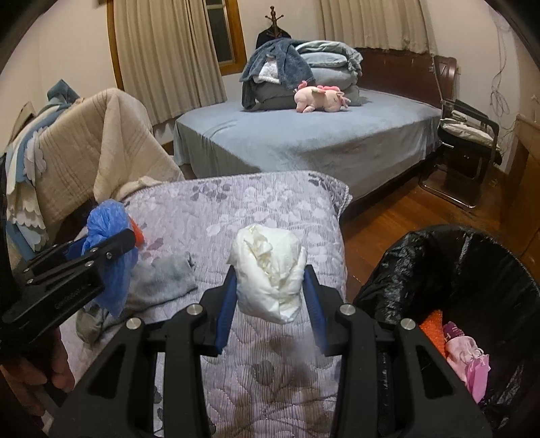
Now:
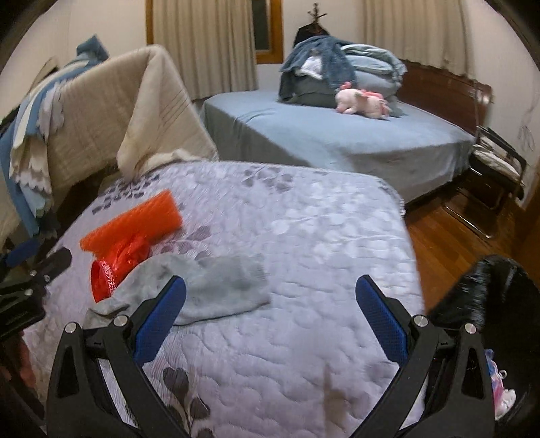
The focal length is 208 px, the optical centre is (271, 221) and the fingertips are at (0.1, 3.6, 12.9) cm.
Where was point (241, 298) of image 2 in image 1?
[177, 286]
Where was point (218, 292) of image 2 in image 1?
[162, 283]
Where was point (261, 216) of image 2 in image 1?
[200, 223]
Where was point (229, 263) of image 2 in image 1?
[167, 262]
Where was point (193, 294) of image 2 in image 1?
[146, 287]
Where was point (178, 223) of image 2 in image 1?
[141, 238]
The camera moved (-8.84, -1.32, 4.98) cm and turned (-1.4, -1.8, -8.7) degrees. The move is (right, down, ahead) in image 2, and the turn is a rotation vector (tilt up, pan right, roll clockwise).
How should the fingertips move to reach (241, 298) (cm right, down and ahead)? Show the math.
Match in image 1: (177, 286)
Lens distortion: too large to triangulate
Depth ≈ 17.3 cm
Right of the camera ≈ -2.6 cm
Down from the camera ≈ 6.8 cm
Offset = (right, down, depth) - fingertips = (-2.6, 6.8, 17.3) - (0.1, 3.6, 12.9) = (-2.7, 3.2, 4.4) cm
If I closed now, would that point be between the fingertips? no
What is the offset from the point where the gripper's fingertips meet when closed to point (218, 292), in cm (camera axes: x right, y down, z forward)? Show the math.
Match in image 1: (162, 283)
Lens distortion: too large to triangulate
Depth ≈ 17.5 cm
Right of the camera ≈ -4.8 cm
Down from the camera ≈ 6.4 cm
Offset = (right, down, depth) - fingertips = (-4.8, 6.4, 17.5) - (0.1, 3.6, 12.9) = (-4.9, 2.8, 4.6) cm
If I closed now, would that point be between the fingertips? no
